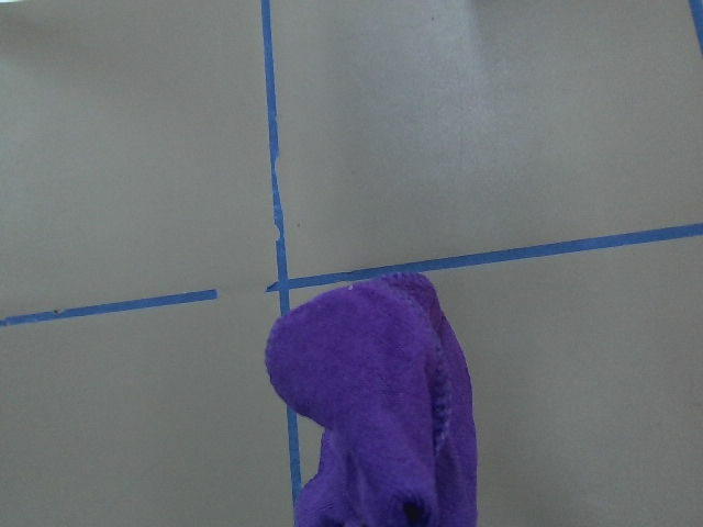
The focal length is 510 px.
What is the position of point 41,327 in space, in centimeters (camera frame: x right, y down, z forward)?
(-34.3, 7.2, 55.7)

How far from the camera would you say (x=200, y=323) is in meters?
0.512

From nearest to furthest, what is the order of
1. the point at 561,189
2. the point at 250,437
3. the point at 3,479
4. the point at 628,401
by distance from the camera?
the point at 628,401 → the point at 561,189 → the point at 250,437 → the point at 3,479

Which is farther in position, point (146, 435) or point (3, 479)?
point (3, 479)

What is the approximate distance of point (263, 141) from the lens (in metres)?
0.524

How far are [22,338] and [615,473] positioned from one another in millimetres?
603

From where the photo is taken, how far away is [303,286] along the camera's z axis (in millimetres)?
491

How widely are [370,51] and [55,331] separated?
0.448m

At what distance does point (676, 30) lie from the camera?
0.442 m

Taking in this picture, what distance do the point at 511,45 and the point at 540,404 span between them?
1.072 ft

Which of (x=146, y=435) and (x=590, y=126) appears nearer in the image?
(x=590, y=126)

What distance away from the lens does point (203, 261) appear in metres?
0.520

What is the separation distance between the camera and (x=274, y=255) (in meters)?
0.503

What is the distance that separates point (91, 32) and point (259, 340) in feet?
1.393

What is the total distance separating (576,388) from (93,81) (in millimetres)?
601

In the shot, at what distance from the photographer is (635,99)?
0.442 meters

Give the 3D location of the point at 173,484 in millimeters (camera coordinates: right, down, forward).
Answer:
(-175, 217, 494)

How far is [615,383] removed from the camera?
41.4 cm

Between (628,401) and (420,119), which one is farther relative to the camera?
(420,119)

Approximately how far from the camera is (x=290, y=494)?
46.5 cm

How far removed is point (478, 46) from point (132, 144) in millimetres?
379

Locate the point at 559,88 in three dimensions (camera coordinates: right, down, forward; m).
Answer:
(0.187, -0.157, 0.460)

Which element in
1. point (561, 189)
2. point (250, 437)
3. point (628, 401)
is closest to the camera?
point (628, 401)
